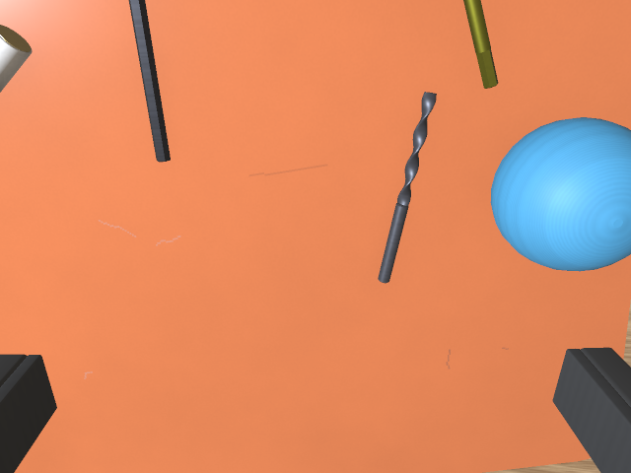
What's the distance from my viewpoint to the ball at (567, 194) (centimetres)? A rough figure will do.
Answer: 11
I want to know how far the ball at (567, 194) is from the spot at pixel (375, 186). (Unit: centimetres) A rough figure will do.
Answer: 6
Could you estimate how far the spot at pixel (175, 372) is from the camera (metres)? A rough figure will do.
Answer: 0.18
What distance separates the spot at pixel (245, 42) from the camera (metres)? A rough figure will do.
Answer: 0.13
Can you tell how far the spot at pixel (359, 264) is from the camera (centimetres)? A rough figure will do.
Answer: 16
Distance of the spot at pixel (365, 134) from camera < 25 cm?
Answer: yes
